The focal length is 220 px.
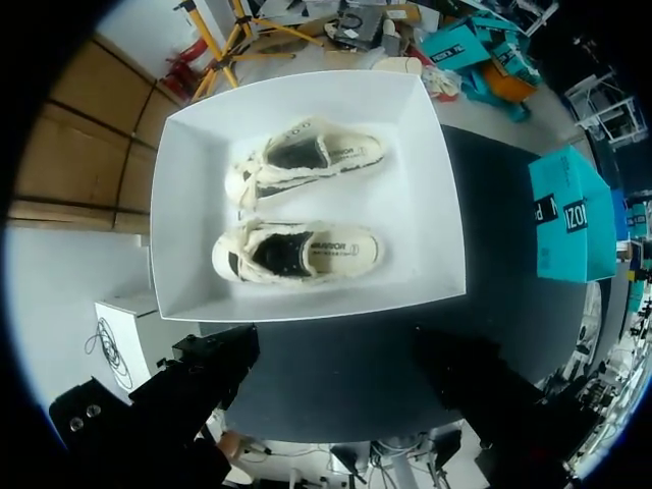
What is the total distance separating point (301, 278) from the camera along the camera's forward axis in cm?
26.1

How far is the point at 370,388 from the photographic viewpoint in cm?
34.8

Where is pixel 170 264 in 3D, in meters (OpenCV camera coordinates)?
(-0.227, 0.014, 0.229)

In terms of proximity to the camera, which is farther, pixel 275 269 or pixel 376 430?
pixel 376 430

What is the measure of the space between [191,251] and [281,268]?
0.521 feet

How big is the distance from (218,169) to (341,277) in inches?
11.60

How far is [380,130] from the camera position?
33.6cm

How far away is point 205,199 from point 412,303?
359mm

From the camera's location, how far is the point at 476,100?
3.436ft

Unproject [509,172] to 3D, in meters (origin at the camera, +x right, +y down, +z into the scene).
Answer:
(0.394, -0.186, 0.349)

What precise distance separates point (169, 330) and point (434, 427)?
886mm

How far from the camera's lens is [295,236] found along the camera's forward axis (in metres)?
0.27

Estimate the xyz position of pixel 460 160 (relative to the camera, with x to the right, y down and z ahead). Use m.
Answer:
(0.243, -0.185, 0.346)

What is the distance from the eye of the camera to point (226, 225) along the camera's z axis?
0.34 m

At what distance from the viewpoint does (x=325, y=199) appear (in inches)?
13.34

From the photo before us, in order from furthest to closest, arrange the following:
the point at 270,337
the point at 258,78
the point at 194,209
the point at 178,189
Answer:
1. the point at 258,78
2. the point at 270,337
3. the point at 194,209
4. the point at 178,189

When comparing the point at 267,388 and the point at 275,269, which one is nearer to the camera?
the point at 275,269

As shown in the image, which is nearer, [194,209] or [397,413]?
[194,209]

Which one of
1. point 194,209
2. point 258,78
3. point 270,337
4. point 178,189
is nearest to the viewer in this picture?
point 178,189

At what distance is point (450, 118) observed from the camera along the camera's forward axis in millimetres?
1076

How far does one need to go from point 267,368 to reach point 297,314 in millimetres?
209

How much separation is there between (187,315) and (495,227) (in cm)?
54.5

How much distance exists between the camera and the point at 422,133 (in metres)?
0.25
